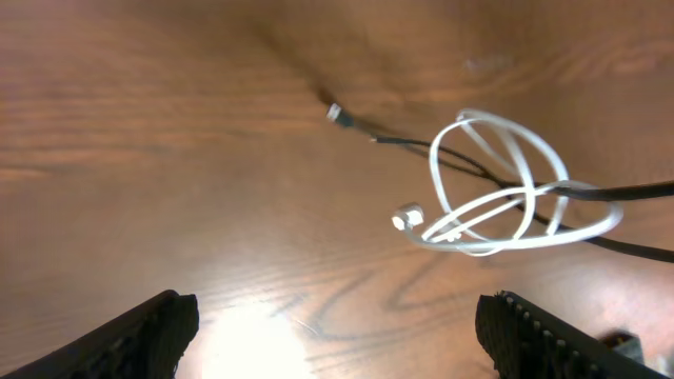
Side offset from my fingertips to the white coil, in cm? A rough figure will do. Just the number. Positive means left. -13
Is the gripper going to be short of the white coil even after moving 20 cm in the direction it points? yes
